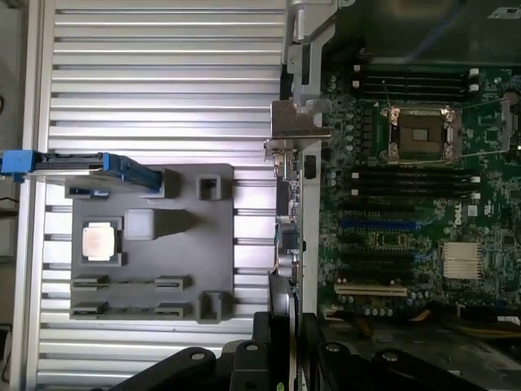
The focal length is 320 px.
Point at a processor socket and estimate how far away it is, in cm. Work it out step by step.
Location: (424, 133)
Endpoints: (388, 134), (457, 131)
Span in the image = √((457 - 388)² + (134 - 131)²) = 69 px
Real span ≈ 8.6 cm
Distance = focal length × real span / span in the image = 320 × 8.6 / 69 = 39.9 cm
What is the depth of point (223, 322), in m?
0.426
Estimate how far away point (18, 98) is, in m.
0.503
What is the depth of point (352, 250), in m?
0.405
